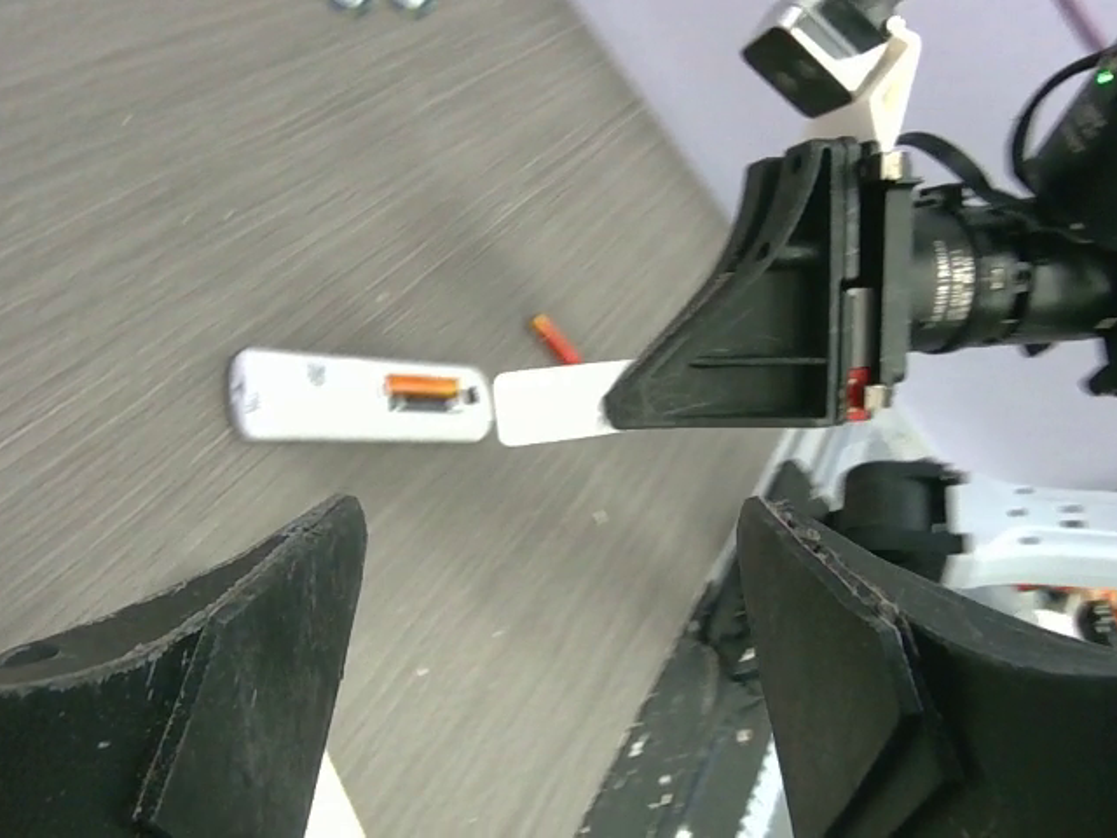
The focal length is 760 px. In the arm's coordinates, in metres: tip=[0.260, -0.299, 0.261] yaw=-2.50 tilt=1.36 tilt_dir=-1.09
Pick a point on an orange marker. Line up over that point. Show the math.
Orange marker: at (543, 327)
Spot straight below the gripper: (226, 656)
Gap right in the picture ~ 0.160 m
Gap up in the picture ~ 0.226 m
Picture right, in the arm's axes = (cos(yaw), sin(yaw)) = (cos(-2.50), sin(-2.50)) = (-0.801, -0.598)
Picture up, in the arm's axes = (-sin(yaw), cos(yaw)) = (0.598, -0.801)
Move = gap right * picture right + gap up * picture up = 0.160 * (-0.801, -0.598) + 0.226 * (0.598, -0.801) = (0.007, -0.277) m
New position = tip + move = (0.260, -0.299) + (0.007, -0.277) = (0.267, -0.576) m
Distance to move = sqrt(0.007**2 + (-0.277)**2) = 0.277 m
Lined up to begin with (within 0.02 m)? 0.277 >= 0.02, so no
